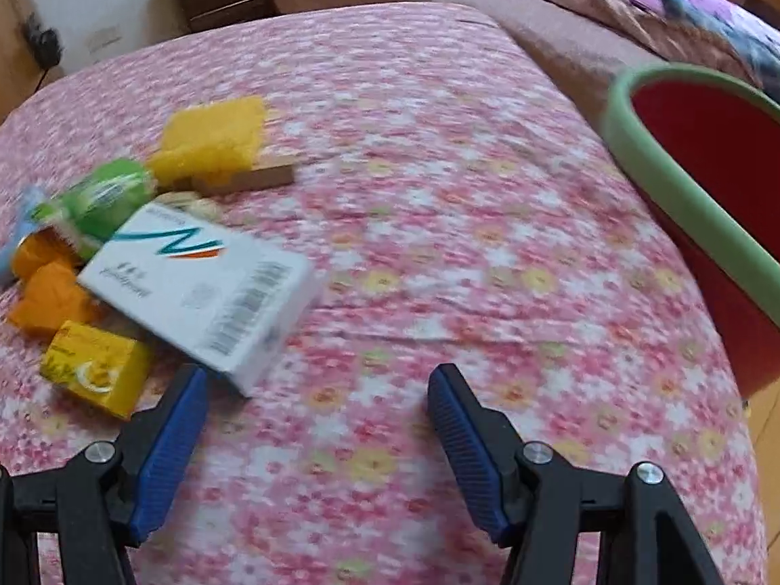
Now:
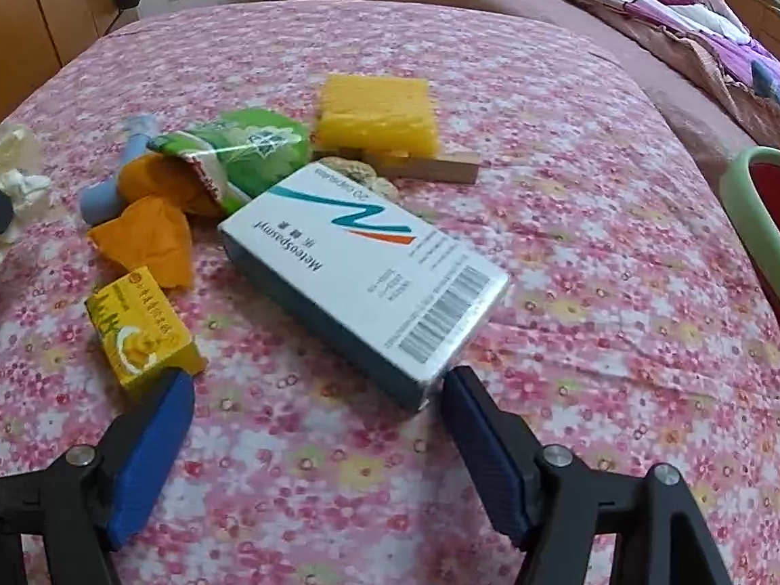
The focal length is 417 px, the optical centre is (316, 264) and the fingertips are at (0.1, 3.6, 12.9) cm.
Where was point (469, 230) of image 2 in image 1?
[282, 228]
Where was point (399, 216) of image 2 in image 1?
[213, 232]
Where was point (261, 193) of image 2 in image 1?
[108, 240]
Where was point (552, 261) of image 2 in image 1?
[366, 238]
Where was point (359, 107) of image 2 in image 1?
[185, 141]
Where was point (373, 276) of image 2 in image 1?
[187, 291]
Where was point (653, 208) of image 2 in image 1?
[498, 158]
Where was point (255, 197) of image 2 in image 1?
[104, 244]
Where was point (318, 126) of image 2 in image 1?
[151, 167]
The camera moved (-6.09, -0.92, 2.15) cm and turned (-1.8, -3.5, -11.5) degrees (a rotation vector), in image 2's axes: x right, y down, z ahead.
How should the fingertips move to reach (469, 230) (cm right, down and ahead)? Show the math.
Same point in image 1: (282, 228)
Lens distortion: small
With the camera's turn undone = (282, 228) rotated by (1.8, 3.5, 11.5) degrees = (316, 211)
Disparity in x = 316 - 469 = -153 px
Pixels from centre = 316 - 316 = 0 px
Depth = (focal length × move right - pixels from centre × move ahead) / disparity = (417 × (-6.09) - 0 × 2.15) / (-153) = (-2539.53 - 0) / (-153) = -2539.53 / (-153) = 16.6 cm
Right of the camera ≈ 6.4 cm
Down from the camera ≈ -1.4 cm
Offset = (right, down, depth) - fingertips = (6.4, -1.4, 16.6) - (0.1, 3.6, 12.9) = (6.3, -5.0, 3.7) cm
If I closed now, would that point be between the fingertips? no
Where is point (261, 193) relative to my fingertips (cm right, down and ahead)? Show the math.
Same point in image 1: (108, 240)
Lens distortion: too large to triangulate
Estimated depth ≈ 16.2 cm
Right of the camera = (x - centre x) × depth / focal length = (261 - 316) × 16.2 / 417 = -2.1 cm
Down from the camera = (y - centre y) × depth / focal length = (193 - 264) × 16.2 / 417 = -2.8 cm
Offset = (right, down, depth) - fingertips = (-2.1, -2.8, 16.2) - (0.1, 3.6, 12.9) = (-2.2, -6.4, 3.3) cm
If I closed now, would that point be between the fingertips? no
